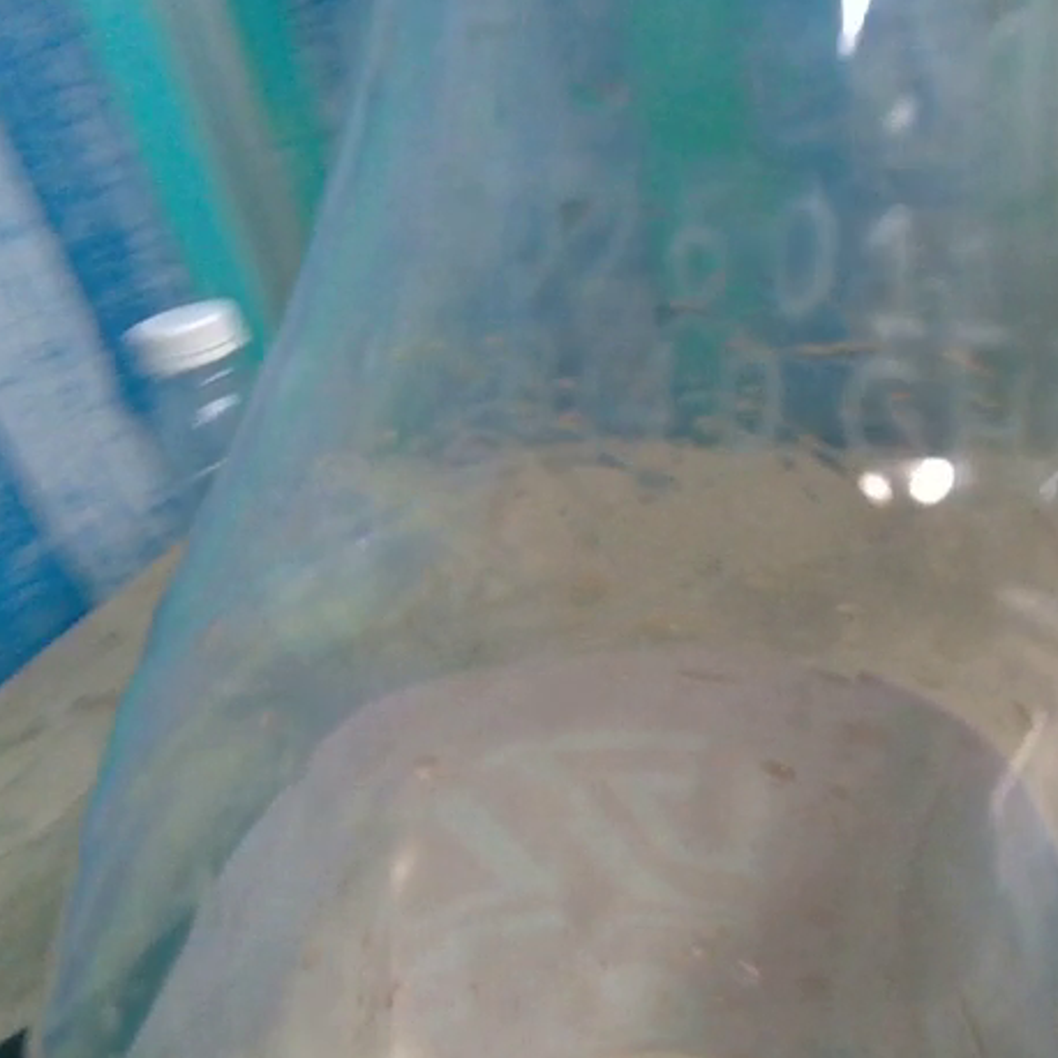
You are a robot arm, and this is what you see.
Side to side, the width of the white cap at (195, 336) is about 4.4 cm.
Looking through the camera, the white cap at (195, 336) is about 37.0 cm away.
